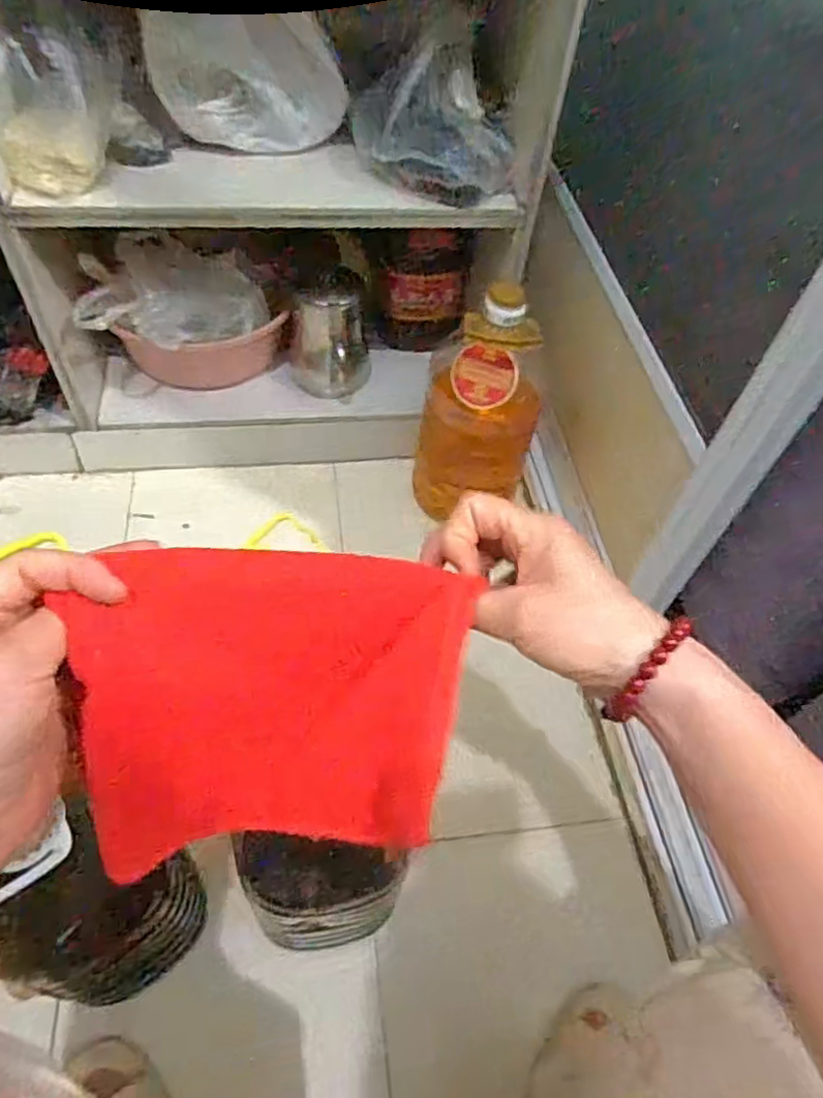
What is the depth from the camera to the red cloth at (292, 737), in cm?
30.5
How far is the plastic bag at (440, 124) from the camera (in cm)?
76.0
